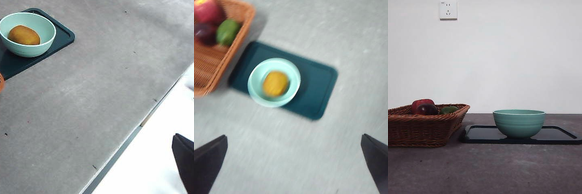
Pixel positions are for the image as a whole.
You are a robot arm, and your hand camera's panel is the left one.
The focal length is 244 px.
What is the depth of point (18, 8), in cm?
67.3
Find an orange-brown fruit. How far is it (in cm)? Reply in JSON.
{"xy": [23, 35], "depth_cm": 52.8}
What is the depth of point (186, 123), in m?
0.512
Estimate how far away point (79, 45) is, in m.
0.618
